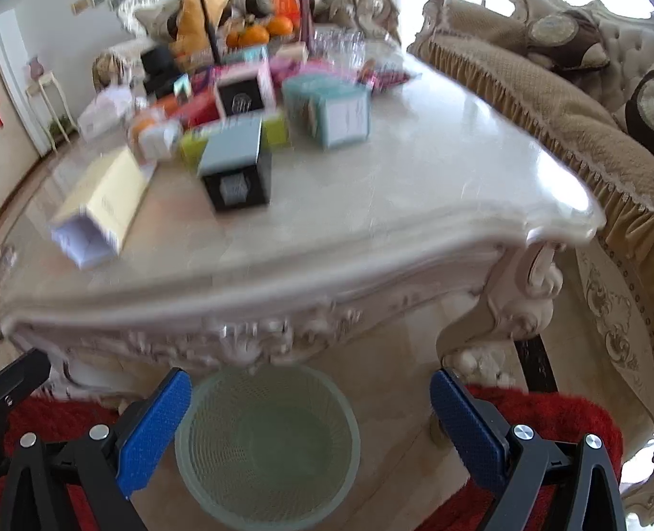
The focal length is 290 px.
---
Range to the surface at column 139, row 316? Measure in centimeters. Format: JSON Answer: {"estimate_cm": 16.4}
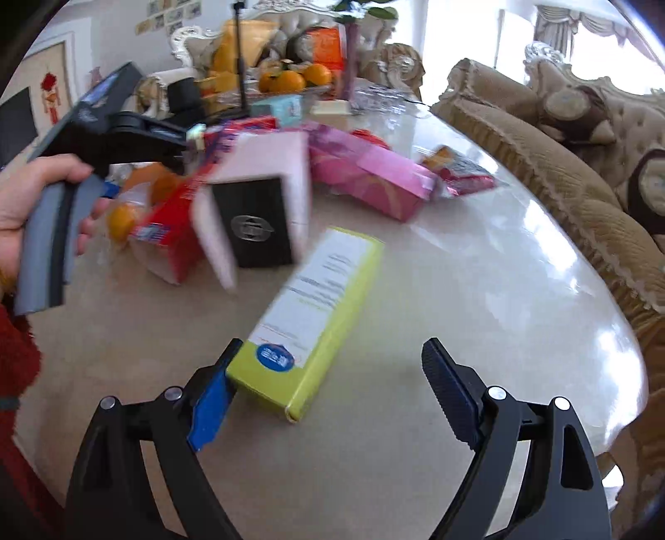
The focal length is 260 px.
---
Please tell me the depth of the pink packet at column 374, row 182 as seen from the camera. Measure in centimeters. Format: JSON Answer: {"estimate_cm": 18.0}
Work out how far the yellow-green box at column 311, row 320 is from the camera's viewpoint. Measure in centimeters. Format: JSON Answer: {"estimate_cm": 10.1}
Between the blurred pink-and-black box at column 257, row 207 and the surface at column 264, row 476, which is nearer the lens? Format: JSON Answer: {"estimate": "surface at column 264, row 476"}
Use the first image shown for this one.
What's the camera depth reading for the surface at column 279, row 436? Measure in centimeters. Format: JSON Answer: {"estimate_cm": 45.0}
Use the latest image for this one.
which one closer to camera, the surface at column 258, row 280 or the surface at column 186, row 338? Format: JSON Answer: {"estimate": "surface at column 186, row 338"}
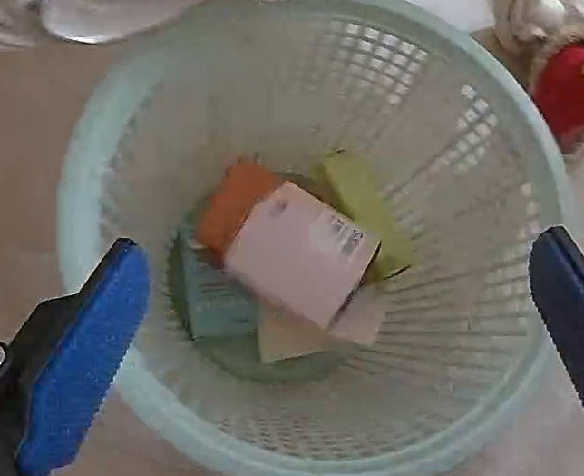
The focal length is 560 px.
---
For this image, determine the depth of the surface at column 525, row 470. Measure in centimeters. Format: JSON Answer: {"estimate_cm": 47.4}
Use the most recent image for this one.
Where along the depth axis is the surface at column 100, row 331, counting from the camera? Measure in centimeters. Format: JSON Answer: {"estimate_cm": 9.7}
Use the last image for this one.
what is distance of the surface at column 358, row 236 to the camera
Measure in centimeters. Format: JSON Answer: {"estimate_cm": 38.3}
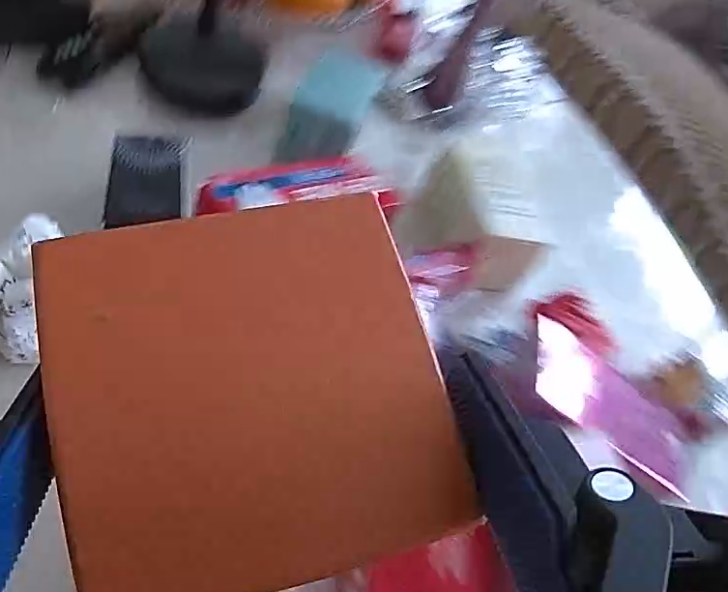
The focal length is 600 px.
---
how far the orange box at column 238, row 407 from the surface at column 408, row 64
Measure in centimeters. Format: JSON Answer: {"estimate_cm": 52.4}
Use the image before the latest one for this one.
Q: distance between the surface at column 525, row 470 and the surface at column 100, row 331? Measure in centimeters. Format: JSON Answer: {"estimate_cm": 50.1}
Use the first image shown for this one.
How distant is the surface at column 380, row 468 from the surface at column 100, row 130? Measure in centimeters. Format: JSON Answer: {"estimate_cm": 86.5}
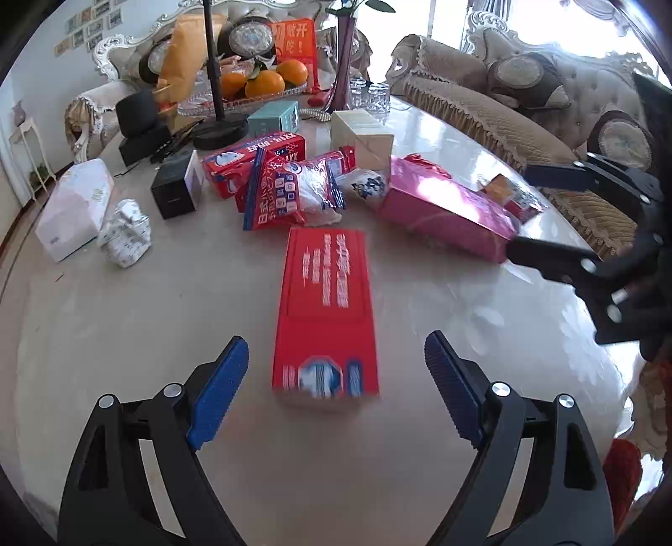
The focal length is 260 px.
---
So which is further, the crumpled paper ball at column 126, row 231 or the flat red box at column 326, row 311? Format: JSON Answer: {"estimate": "crumpled paper ball"}
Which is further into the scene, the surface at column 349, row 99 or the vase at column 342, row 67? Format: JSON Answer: {"estimate": "surface at column 349, row 99"}
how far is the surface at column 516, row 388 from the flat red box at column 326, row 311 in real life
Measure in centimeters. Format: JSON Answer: {"estimate_cm": 14.0}
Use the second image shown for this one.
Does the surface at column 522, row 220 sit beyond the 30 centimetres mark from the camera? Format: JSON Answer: {"estimate": false}
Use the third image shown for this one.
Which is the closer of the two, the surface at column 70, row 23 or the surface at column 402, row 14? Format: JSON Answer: {"estimate": "surface at column 70, row 23"}
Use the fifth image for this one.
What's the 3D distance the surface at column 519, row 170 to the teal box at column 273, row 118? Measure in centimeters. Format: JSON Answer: {"estimate_cm": 76.8}
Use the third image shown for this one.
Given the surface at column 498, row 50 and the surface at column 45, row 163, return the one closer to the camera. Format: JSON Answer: {"estimate": "surface at column 45, row 163"}
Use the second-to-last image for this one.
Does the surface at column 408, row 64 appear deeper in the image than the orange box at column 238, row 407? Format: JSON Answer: {"estimate": true}
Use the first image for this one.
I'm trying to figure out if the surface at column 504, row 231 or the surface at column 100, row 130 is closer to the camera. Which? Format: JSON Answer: {"estimate": "surface at column 504, row 231"}
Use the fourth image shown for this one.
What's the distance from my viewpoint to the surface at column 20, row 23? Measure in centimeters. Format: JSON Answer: {"estimate_cm": 35.4}
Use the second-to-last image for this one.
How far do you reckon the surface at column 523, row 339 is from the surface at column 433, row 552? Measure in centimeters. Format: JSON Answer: {"estimate_cm": 14.4}
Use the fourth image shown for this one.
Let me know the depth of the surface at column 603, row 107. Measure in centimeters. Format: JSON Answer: {"estimate_cm": 104.6}
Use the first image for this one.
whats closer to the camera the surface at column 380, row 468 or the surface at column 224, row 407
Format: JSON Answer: {"estimate": "surface at column 224, row 407"}
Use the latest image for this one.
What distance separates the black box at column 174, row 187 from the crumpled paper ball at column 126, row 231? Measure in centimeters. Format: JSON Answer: {"estimate_cm": 6.4}
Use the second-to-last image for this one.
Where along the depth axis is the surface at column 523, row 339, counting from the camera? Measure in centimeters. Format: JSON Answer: {"estimate_cm": 32.3}
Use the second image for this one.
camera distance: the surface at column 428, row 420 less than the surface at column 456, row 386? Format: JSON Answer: {"estimate": false}
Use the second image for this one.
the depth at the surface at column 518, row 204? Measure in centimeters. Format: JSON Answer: {"estimate_cm": 23.5}
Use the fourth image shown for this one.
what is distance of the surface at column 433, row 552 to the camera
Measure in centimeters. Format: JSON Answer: {"estimate_cm": 21.5}
